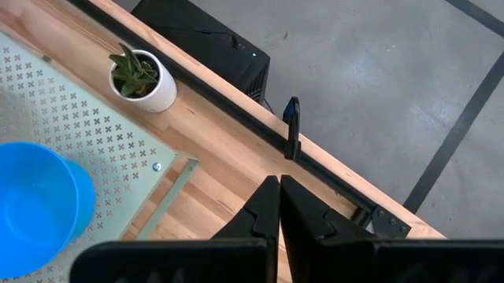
To align with the gripper, the round blue bowl at pixel (46, 184) must be shifted in the image frame to the right.
Carrying the small potted plant at pixel (140, 79) to the round blue bowl at pixel (46, 184) means a horizontal move to the left in the frame.
For the round blue bowl at pixel (46, 184) versus the small potted plant at pixel (140, 79) in the camera frame, the vertical direction is down.
